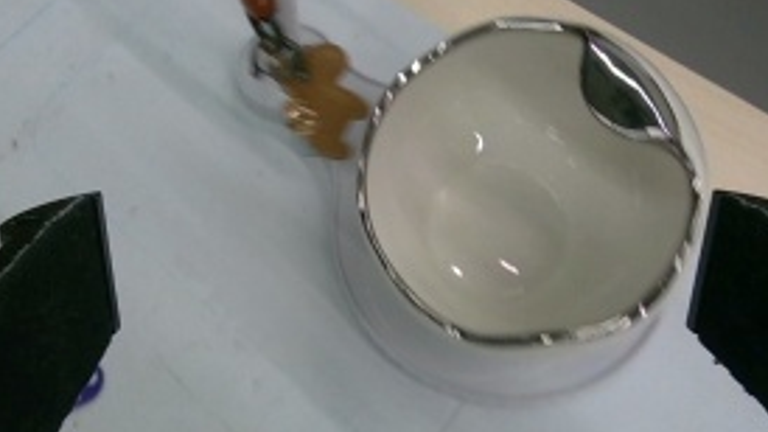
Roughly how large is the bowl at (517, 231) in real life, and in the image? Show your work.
True size ≈ 16.0 cm
Opposite edges: (475, 394), (569, 27)
Size in pixels = √((569 - 475)² + (394 - 27)²) = 379 px
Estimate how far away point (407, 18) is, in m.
0.364
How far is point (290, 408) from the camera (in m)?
0.285
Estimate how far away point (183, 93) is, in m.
0.351
